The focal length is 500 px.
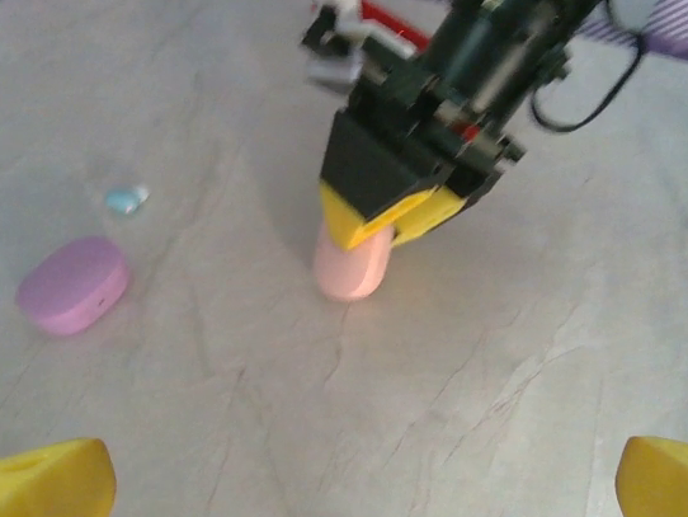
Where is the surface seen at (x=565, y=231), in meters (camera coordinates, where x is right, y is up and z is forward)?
(0.155, 0.018, 0.344)

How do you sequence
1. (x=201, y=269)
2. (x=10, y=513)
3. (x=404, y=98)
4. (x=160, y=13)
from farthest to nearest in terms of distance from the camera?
(x=160, y=13) → (x=201, y=269) → (x=404, y=98) → (x=10, y=513)

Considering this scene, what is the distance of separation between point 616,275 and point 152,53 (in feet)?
1.420

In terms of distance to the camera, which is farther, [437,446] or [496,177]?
[496,177]

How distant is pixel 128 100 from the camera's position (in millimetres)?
422

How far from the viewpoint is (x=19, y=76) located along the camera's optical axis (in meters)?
0.438

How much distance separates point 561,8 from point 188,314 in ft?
0.807

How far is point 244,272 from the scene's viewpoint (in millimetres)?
313

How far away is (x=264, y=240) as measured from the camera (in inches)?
13.00

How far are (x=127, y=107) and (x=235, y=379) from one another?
268mm

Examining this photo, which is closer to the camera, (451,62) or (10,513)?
(10,513)

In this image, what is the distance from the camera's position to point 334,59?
28.2cm

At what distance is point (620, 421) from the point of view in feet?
0.844

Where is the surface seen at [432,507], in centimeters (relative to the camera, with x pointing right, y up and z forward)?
(4.2, -11.8, 22.8)

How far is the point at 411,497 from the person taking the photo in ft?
0.758

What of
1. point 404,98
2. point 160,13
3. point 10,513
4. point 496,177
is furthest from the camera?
point 160,13

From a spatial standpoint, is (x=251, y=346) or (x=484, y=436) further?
(x=251, y=346)

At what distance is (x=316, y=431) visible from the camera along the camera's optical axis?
0.250 meters

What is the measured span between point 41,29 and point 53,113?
0.465 ft

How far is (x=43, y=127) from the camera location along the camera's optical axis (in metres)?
0.397

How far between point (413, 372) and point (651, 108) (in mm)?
359

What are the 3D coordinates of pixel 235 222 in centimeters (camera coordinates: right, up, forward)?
(-7.3, 2.4, 33.9)

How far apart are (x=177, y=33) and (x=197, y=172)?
0.674 feet
